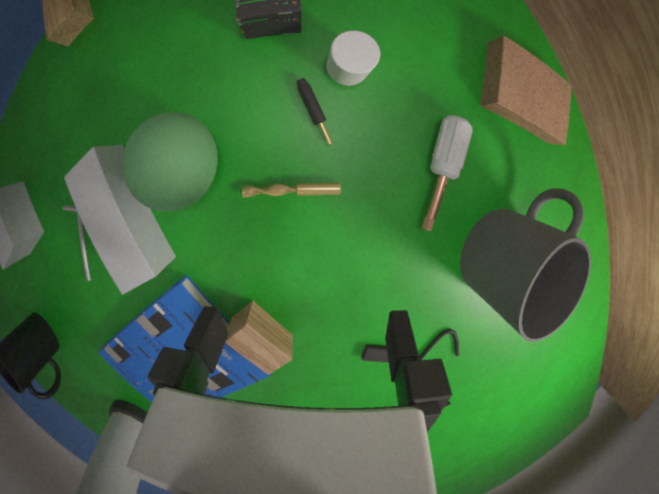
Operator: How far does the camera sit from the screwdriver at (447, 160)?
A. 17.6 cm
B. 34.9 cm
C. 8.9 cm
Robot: A
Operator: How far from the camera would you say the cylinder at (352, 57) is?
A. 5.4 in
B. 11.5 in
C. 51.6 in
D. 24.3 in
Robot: A
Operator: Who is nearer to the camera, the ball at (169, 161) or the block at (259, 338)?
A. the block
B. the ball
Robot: B
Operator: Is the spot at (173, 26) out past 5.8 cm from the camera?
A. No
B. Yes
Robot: B
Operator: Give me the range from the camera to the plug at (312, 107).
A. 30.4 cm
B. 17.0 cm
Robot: B
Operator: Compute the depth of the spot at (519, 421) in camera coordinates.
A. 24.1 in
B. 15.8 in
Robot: B
